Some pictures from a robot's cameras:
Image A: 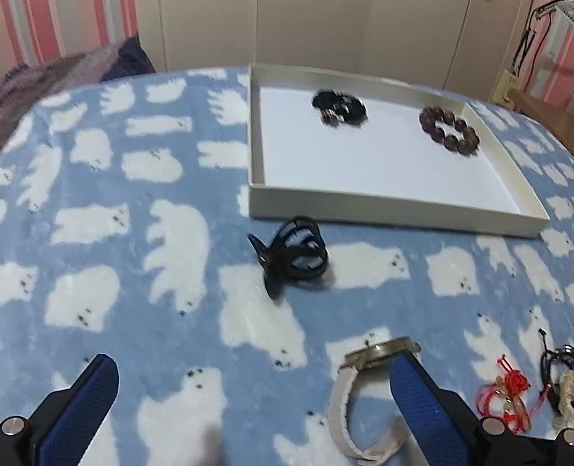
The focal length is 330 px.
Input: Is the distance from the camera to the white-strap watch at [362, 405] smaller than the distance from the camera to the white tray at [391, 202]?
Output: yes
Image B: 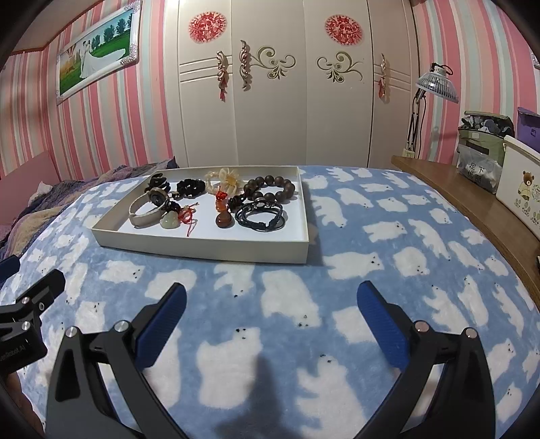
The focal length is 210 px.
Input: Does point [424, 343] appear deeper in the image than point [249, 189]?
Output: no
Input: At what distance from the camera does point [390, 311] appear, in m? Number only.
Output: 0.07
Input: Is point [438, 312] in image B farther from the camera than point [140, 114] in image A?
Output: no
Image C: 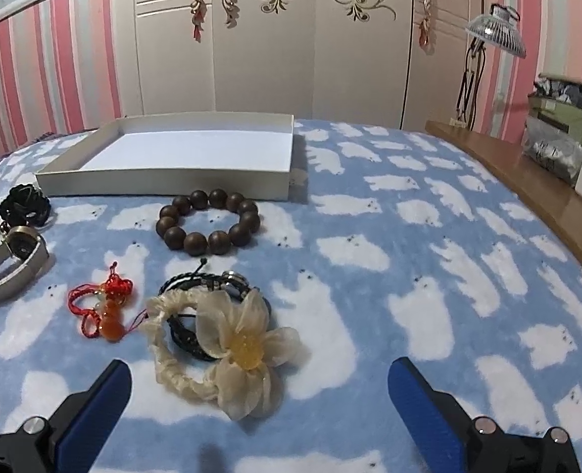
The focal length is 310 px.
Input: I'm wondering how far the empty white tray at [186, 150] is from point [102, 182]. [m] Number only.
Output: 0.15
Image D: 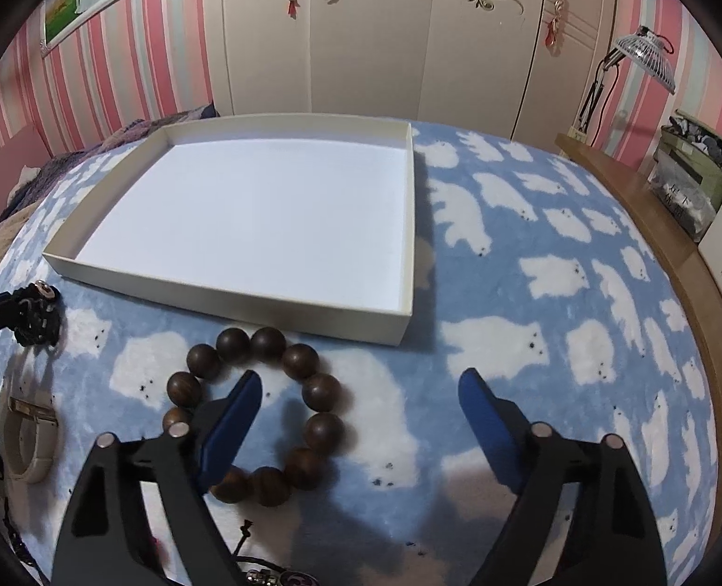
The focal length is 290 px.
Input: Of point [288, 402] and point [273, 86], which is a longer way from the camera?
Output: point [273, 86]
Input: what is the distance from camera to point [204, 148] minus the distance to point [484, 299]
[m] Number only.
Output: 0.11
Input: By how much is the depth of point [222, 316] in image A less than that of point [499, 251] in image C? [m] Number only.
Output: 0.08
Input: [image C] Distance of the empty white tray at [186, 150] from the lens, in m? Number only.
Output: 0.43
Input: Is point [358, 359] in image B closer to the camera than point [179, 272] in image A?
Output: yes
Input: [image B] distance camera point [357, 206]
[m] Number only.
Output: 0.34
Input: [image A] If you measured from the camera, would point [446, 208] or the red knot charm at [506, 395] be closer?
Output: red knot charm at [506, 395]
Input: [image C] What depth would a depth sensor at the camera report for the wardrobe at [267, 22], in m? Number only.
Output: 1.00
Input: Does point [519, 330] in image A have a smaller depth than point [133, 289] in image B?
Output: no
